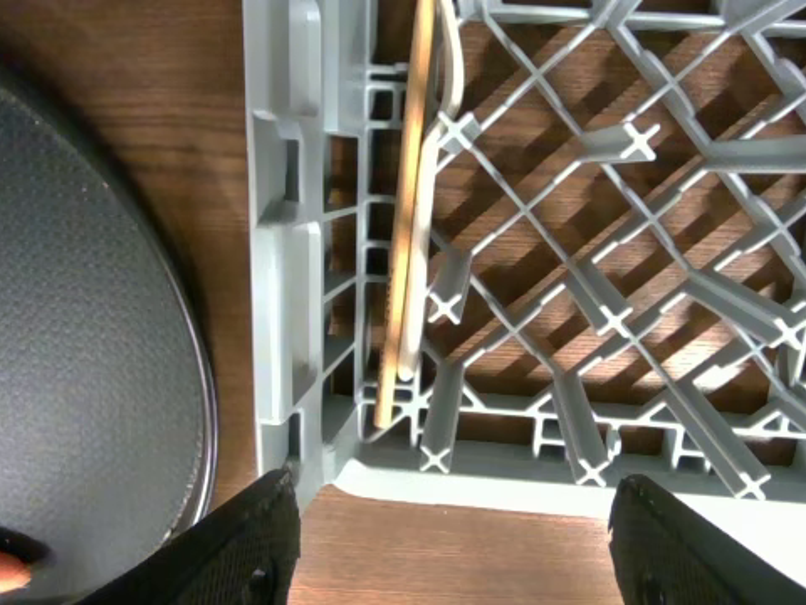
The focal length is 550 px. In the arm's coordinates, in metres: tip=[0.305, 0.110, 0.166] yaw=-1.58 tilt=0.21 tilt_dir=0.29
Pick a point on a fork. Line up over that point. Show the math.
Fork: pixel (405, 220)
Spot straight below the gripper: (478, 298)
Gap right in the image ≈ -0.030 m
Gap up in the image ≈ 0.037 m
Image right, in the arm's axes = (cos(yaw), sin(yaw)) = (cos(-1.58), sin(-1.58)) = (-0.009, -1.000)
Image up, in the arm's axes = (-sin(yaw), cos(yaw)) = (1.000, -0.009)
Move = gap right × image right + gap up × image up = -0.030 × (-0.009, -1.000) + 0.037 × (1.000, -0.009) = (0.037, 0.030) m
New position = tip + move = (0.305, 0.110) + (0.037, 0.030) = (0.342, 0.140) m
Distance to move = √(0.037² + 0.030²) = 0.048 m
Already lined up (within 0.02 m)? 0.048 ≥ 0.02, so no
